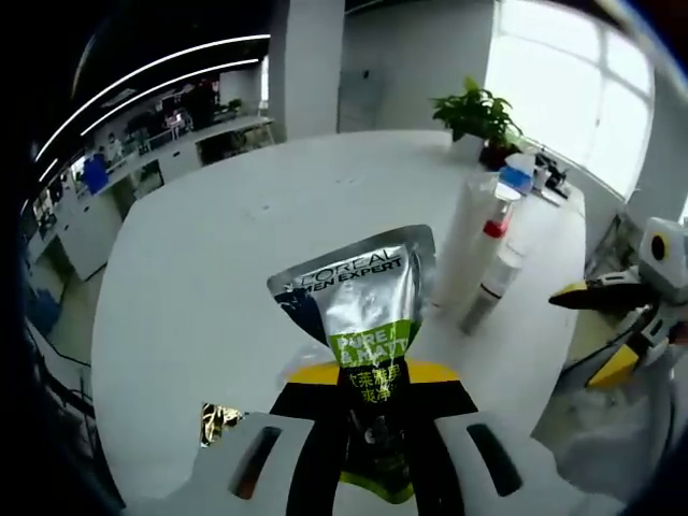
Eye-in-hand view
the spot at 443,385 distance to camera (cm): 7.9
the spot at 314,112 depth value (cm): 219.0
the spot at 211,370 camera range (cm): 20.1
viewer distance to the spot at 476,138 (cm): 74.5
lens-to-spot at 355,95 distance (cm): 246.4
